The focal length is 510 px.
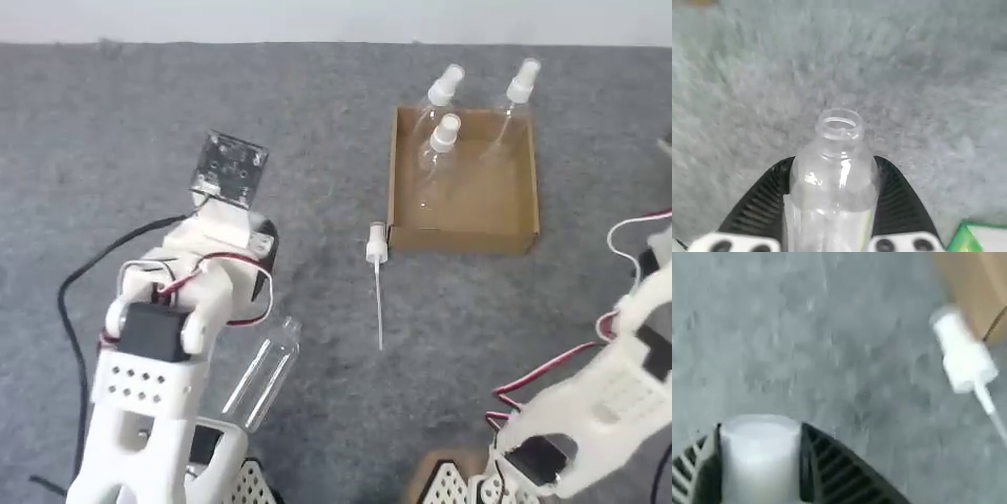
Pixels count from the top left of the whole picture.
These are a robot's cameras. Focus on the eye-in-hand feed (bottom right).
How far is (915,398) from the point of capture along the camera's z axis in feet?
0.944

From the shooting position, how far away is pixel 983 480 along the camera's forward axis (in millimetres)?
272

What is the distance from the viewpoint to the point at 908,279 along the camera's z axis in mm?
317

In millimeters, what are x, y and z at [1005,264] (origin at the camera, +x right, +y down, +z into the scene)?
(99, -69, 321)

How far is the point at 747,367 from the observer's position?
297mm

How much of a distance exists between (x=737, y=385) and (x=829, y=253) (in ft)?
0.340

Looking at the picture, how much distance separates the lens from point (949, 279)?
1.012 feet

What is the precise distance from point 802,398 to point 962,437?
0.291 feet

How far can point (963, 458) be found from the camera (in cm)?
27.6

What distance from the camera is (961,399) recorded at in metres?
0.289

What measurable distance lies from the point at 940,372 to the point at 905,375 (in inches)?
0.77

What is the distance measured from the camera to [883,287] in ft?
1.037

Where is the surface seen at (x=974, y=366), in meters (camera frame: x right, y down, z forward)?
(0.071, -0.006, 0.278)

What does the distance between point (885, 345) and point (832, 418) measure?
0.176ft

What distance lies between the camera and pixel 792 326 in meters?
0.308

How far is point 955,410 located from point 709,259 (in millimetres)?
180

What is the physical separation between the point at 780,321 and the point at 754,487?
0.191 metres

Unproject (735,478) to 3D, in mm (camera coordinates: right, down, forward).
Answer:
(-27, 26, 129)
